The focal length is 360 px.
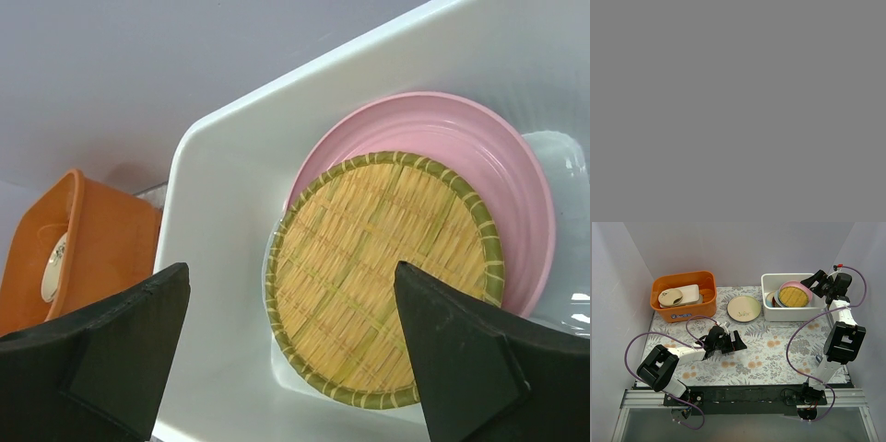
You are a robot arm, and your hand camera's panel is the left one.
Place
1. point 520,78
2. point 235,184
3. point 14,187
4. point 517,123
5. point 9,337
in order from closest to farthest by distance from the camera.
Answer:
1. point 9,337
2. point 520,78
3. point 517,123
4. point 235,184
5. point 14,187

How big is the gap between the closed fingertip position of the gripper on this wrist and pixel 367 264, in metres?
0.131

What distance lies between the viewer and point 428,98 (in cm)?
24.6

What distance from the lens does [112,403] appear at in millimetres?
87

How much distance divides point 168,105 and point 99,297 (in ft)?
1.027

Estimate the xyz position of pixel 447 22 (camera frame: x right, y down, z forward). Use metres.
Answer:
(0.088, -0.117, 0.206)

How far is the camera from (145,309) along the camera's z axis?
0.105m

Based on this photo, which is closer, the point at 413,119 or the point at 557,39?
the point at 557,39

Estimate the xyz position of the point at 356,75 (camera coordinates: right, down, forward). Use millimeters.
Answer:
(43, -107, 256)

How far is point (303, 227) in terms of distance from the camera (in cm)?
30.3

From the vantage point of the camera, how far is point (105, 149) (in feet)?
2.047

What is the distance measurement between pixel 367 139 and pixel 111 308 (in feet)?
0.764

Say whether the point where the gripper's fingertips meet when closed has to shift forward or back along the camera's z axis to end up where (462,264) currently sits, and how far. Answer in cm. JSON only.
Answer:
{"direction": "forward", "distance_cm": 6.9}

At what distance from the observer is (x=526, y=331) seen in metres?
0.078

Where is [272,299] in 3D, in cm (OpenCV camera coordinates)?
(-1.9, 6.1, 29.6)

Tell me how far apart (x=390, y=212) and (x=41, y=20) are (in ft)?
1.180

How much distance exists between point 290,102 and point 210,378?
0.266 meters

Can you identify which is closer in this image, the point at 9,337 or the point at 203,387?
the point at 9,337

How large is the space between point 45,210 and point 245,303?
0.605m

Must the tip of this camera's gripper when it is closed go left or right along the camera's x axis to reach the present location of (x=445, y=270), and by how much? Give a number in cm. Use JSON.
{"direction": "right", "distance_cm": 9.5}

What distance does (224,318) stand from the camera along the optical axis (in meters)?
0.377

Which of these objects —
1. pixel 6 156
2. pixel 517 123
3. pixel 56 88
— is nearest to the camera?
pixel 517 123

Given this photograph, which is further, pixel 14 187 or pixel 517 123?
pixel 14 187

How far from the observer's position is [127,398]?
95 mm

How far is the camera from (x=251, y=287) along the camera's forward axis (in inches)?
16.10

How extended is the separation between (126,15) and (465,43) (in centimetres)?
28.3

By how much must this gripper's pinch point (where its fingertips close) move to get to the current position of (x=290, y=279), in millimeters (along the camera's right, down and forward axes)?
(-3, 26, 149)
